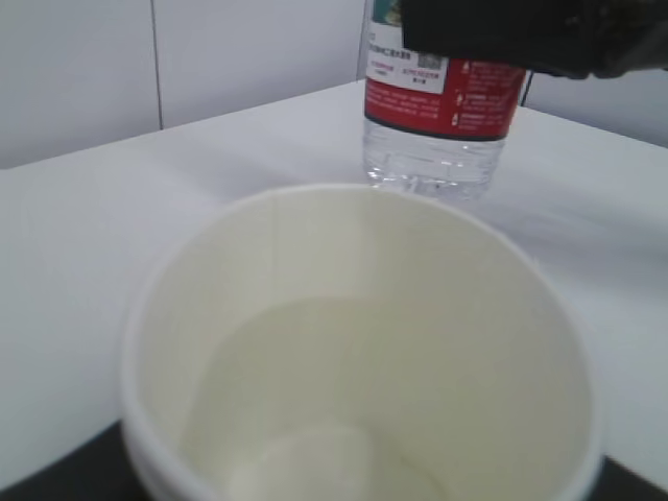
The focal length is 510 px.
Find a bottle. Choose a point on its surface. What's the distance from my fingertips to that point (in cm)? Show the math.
Where the fingertips would meet: at (343, 368), depth ≈ 12.0 cm
Bottle: at (439, 114), depth ≈ 21.7 cm
Ahead = object depth - fingertip depth = 21.7 - 12.0 = 9.7 cm
Right of the fingertips ≈ 4.2 cm
Down from the fingertips ≈ -8.2 cm
Total distance = sqrt(ahead^2 + right^2 + down^2) = sqrt(9.7^2 + 4.2^2 + (-8.2)^2) = 13.4 cm
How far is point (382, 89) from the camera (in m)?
0.224
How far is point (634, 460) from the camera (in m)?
0.190
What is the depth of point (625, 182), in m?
0.460
